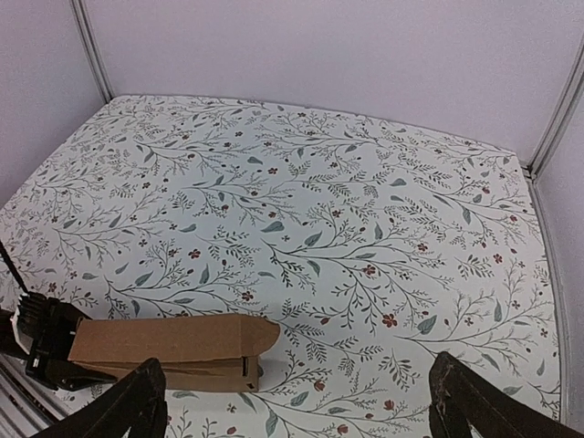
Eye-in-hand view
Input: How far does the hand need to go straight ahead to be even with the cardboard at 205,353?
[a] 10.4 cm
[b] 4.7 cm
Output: [a] 10.4 cm
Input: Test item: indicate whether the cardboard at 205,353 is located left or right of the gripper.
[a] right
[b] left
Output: [b] left
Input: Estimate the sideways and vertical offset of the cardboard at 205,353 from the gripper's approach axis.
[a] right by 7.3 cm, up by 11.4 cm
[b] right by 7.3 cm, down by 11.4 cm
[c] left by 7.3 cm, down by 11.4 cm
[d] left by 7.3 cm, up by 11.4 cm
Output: [c] left by 7.3 cm, down by 11.4 cm
